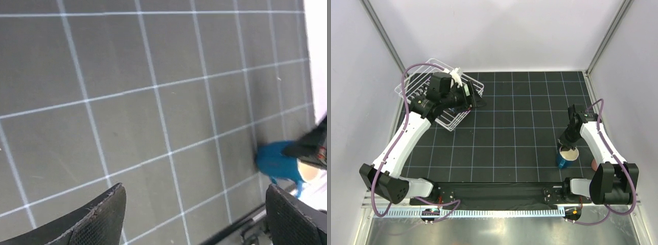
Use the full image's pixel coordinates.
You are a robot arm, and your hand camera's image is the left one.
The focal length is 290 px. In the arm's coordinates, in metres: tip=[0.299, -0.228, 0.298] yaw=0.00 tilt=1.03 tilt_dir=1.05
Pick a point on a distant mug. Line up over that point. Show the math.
Distant mug: at (278, 163)
Where the gripper would land: (55, 161)
Error right in the picture: about 0.368 m
Error up in the picture: about -0.017 m
Picture right, in the arm's axes = (cos(yaw), sin(yaw)) = (cos(0.00), sin(0.00)) = (1.000, 0.000)
Picture up, in the arm's axes = (-sin(yaw), cos(yaw)) = (0.000, 1.000)
Move = error right * picture right + error up * picture up = 0.368 * (1.000, 0.000) + (-0.017) * (0.000, 1.000) = (0.368, -0.017) m
Target = tip + move = (0.299, -0.228) + (0.368, -0.017) = (0.667, -0.245) m
Distance to move = sqrt(0.368^2 + (-0.017)^2) = 0.368 m
Lined up before the move (within 0.02 m)? 0.368 >= 0.02, so no
